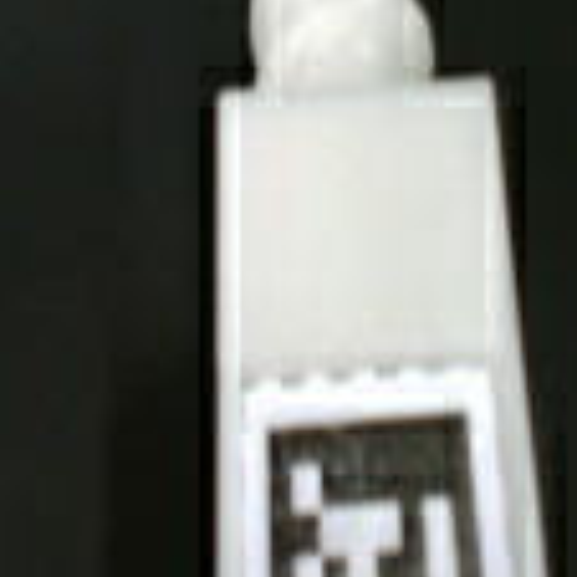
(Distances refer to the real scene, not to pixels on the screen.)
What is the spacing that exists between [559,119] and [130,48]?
0.064 meters

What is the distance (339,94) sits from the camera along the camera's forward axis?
8.6 centimetres

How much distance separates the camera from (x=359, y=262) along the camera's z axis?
8.0 centimetres

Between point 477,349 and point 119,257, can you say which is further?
point 119,257

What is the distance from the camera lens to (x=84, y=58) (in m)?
0.119

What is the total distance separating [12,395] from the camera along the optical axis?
0.347 feet

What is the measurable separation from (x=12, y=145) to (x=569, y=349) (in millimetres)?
79

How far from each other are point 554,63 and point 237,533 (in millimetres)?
72

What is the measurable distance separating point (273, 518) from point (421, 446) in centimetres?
1.4

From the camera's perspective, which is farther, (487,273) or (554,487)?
(554,487)

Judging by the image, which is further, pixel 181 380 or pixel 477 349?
pixel 181 380

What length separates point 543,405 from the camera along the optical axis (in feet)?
0.347

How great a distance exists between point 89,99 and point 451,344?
0.062 meters

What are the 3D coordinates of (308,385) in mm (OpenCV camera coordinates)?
(2, 5, 77)

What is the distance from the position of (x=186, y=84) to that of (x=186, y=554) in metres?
0.040

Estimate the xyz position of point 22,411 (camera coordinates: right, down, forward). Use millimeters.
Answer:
(-34, 9, 105)

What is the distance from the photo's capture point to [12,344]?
0.353 feet

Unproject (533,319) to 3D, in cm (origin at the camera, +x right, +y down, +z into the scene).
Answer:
(3.4, 0.2, 10.9)

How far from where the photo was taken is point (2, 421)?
10.5 cm

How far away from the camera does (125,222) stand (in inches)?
4.41

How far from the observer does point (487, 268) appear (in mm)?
80
